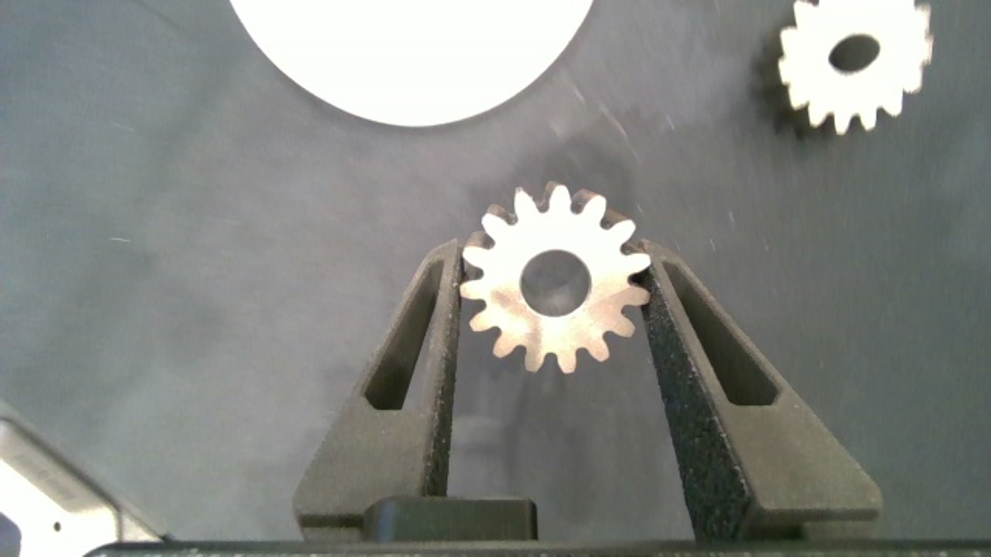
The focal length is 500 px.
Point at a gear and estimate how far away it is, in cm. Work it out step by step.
Position in the image: (555, 229)
Endpoints: (470, 240), (621, 308)
Apparent size = √((621 - 470)² + (308 - 240)²) = 166 px
Actual size ≈ 3.7 cm
Distance = focal length · actual size / apparent size = 500 · 3.7 / 166 = 11.1 cm
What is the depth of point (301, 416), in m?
0.221
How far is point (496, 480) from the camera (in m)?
0.214
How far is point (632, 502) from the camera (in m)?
0.208
